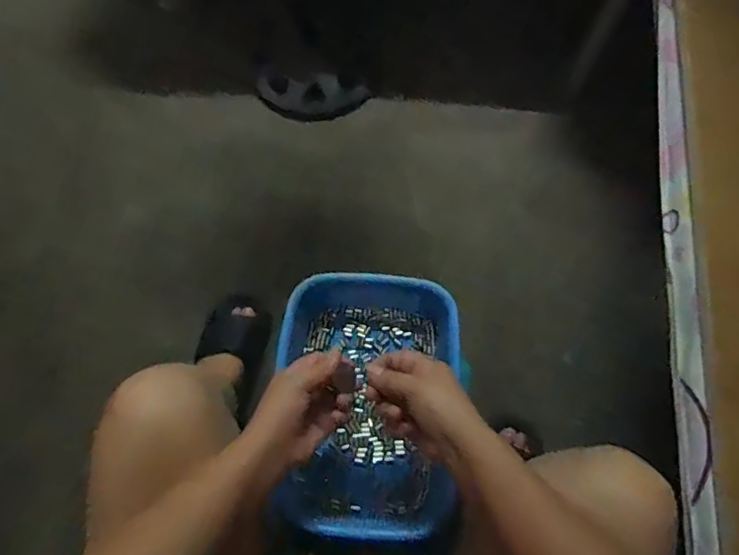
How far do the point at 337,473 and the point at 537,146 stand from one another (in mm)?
737

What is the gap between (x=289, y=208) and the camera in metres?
0.986

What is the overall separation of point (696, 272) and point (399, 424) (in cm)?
37.0

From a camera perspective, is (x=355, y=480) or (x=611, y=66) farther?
(x=611, y=66)

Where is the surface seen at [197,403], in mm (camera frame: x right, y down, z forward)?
(-163, 120, 498)

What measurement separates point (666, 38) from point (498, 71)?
0.379 meters

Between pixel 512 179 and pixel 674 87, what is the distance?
41.4 centimetres

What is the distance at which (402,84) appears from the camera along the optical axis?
3.750 feet

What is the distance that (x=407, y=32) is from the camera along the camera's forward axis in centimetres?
109.1

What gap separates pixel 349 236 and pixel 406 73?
0.389m

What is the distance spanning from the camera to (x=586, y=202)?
37.57 inches

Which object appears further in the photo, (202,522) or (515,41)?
(515,41)

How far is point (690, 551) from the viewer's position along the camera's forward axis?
1.667ft

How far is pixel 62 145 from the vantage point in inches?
46.86

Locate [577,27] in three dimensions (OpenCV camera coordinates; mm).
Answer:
(369, -444, 940)

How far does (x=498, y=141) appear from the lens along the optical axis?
1.087 m

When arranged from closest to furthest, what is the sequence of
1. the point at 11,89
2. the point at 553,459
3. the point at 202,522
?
1. the point at 202,522
2. the point at 553,459
3. the point at 11,89

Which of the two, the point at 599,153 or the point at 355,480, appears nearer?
the point at 355,480

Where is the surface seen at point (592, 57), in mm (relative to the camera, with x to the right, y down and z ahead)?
(396, -390, 938)

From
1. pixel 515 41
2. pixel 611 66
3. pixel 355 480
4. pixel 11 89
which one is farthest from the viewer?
pixel 11 89

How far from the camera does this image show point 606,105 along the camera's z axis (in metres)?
0.925

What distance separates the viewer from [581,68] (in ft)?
3.117

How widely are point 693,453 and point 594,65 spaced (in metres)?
0.688
